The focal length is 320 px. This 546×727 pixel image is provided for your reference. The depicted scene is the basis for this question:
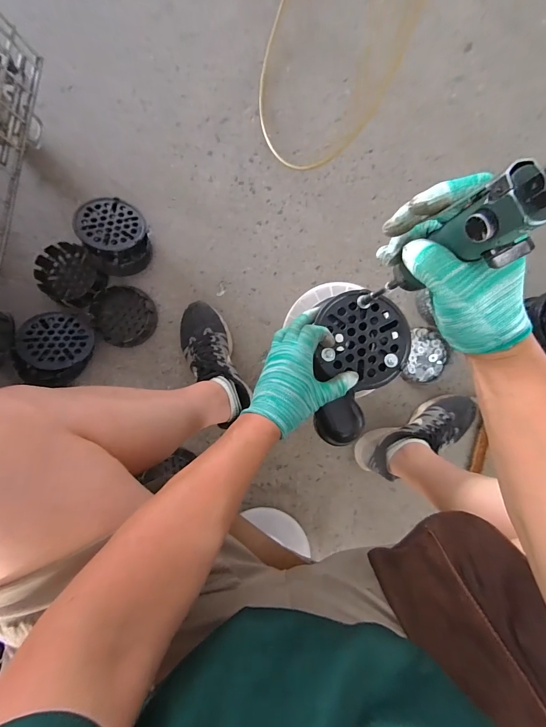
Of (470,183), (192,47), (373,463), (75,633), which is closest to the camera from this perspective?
(75,633)

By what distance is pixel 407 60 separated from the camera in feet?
2.648

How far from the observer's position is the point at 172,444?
457 mm

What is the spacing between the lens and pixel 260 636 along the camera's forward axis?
27.7 cm

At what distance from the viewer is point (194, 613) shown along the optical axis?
0.321 metres

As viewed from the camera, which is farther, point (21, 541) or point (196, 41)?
point (196, 41)

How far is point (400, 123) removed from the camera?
0.773 m

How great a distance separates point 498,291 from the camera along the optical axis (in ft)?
0.802

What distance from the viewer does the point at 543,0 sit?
2.570 ft

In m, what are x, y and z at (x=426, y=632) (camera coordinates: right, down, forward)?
(0.160, 0.281, 0.333)

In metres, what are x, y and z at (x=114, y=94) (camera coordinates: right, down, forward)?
(-0.360, -0.613, 0.728)

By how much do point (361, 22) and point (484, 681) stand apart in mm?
1292

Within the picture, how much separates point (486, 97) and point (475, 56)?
13.4 cm

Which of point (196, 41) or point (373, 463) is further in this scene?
point (196, 41)

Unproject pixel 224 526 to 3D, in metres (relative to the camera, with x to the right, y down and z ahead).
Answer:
(-0.046, 0.153, 0.299)

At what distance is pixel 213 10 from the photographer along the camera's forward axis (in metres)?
0.730

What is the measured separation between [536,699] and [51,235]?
0.997 m

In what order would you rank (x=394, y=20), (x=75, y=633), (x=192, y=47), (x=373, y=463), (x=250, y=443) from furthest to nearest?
(x=394, y=20) > (x=192, y=47) > (x=373, y=463) > (x=250, y=443) > (x=75, y=633)

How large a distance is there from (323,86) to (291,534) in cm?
103.3

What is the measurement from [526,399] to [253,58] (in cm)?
92.7

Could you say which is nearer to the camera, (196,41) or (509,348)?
(509,348)

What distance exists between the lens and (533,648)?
30.1 centimetres

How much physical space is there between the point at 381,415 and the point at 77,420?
0.627 meters
